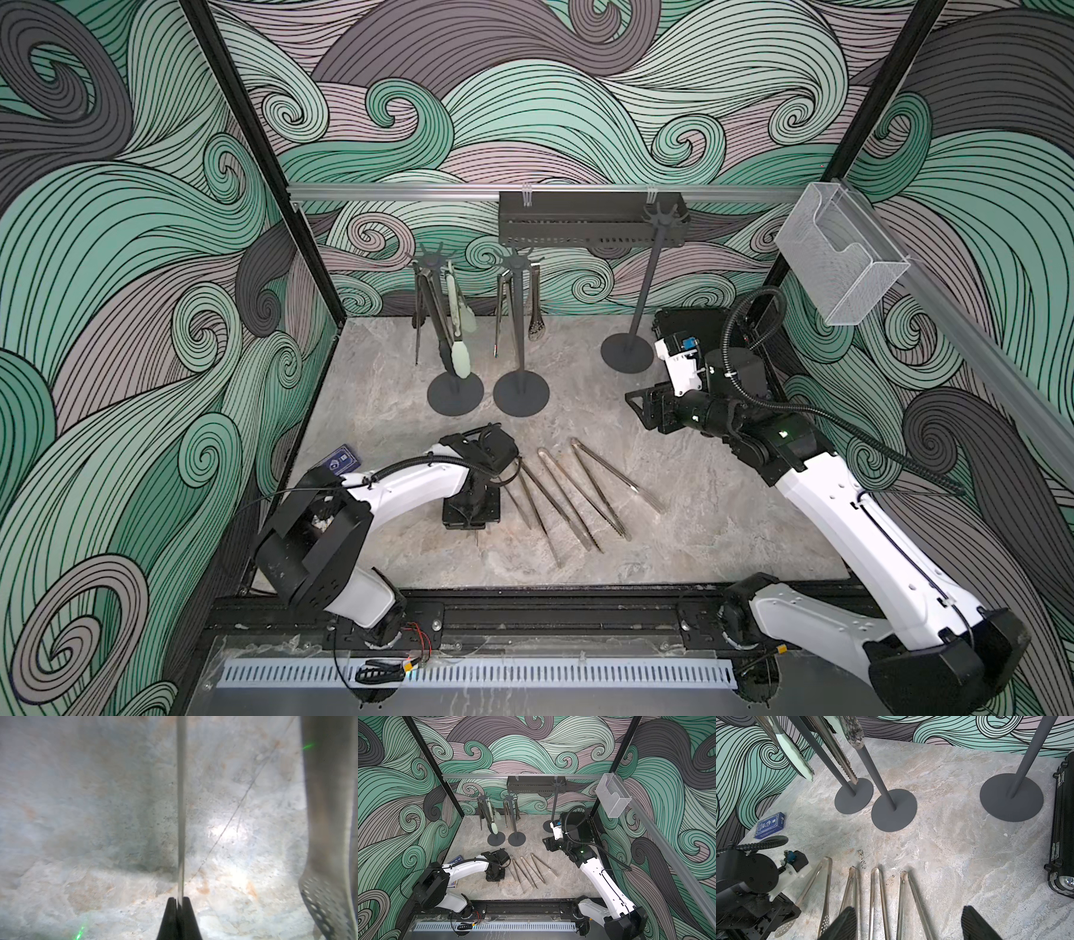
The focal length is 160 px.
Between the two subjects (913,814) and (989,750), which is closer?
(913,814)

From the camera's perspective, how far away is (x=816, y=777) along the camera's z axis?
63.8 centimetres

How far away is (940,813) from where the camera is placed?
426 mm

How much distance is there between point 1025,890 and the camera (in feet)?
0.973

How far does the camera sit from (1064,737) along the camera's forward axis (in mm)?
364

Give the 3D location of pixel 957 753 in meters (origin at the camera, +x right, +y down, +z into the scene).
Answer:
(0.208, -0.229, 0.499)

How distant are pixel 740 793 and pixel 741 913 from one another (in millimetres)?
519

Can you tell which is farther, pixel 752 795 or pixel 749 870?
pixel 752 795

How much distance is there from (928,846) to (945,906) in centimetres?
12.9

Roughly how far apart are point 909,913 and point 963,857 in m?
0.169

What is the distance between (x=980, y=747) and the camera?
0.491m

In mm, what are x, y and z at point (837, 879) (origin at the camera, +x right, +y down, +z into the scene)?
(-148, 124, 420)

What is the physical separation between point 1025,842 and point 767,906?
52.0 cm

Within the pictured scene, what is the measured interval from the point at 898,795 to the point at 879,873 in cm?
22.7

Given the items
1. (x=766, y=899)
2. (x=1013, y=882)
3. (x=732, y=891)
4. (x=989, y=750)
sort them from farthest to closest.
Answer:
(x=989, y=750) > (x=1013, y=882) > (x=766, y=899) > (x=732, y=891)

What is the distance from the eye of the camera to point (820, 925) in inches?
15.02

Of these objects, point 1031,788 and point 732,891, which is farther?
point 1031,788

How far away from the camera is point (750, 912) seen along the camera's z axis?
281 millimetres

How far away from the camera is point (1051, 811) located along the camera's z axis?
345 millimetres

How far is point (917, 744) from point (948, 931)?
0.545 meters

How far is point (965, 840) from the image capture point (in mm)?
374

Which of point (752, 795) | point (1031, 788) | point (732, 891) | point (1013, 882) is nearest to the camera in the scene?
point (732, 891)

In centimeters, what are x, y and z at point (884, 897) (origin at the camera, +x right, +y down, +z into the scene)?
(-2.2, 15.0, 36.8)
